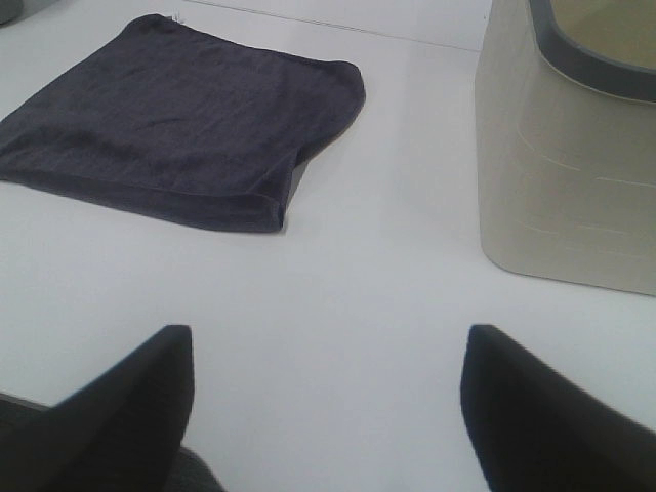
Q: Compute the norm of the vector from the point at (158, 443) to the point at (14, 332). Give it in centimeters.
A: 35 cm.
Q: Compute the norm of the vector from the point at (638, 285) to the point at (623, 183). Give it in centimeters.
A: 13 cm.
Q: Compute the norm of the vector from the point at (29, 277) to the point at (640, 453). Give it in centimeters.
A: 45 cm.
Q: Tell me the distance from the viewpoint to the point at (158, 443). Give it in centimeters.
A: 10 cm.
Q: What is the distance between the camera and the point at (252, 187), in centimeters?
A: 49 cm.
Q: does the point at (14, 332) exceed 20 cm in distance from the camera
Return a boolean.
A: True
